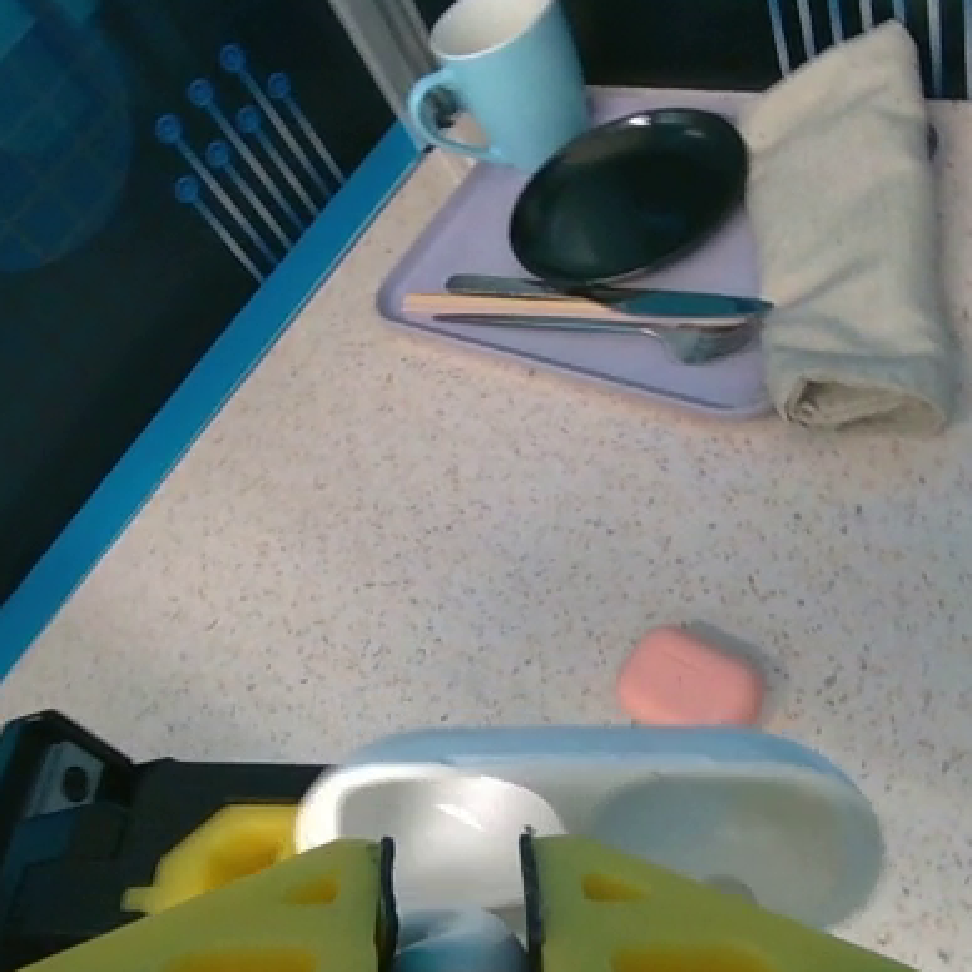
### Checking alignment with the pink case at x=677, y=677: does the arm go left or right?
right

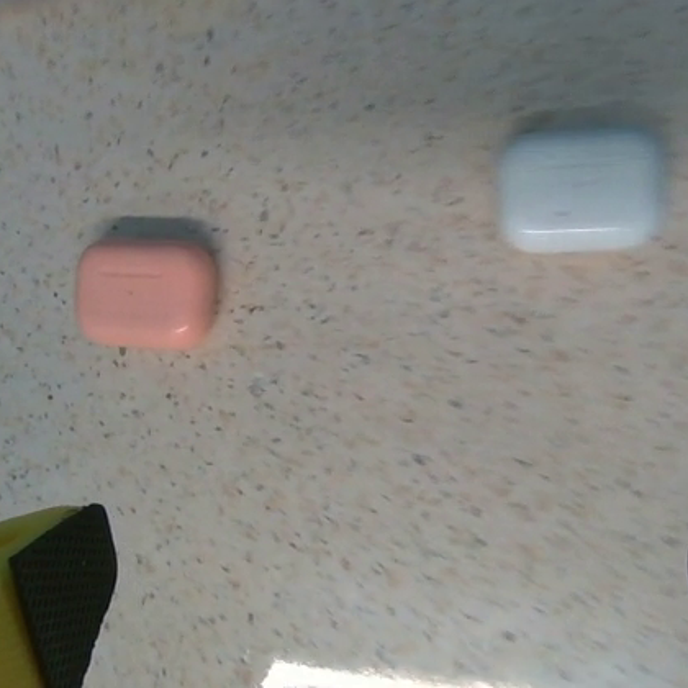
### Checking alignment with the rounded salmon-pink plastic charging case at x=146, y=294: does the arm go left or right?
left

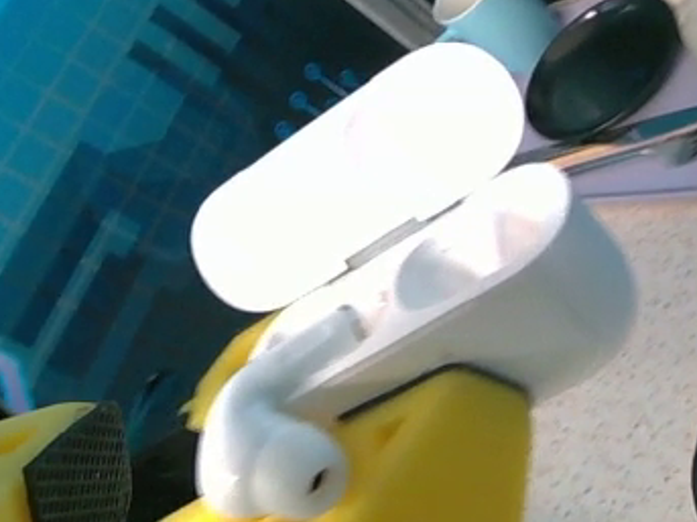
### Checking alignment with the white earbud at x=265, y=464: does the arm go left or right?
left

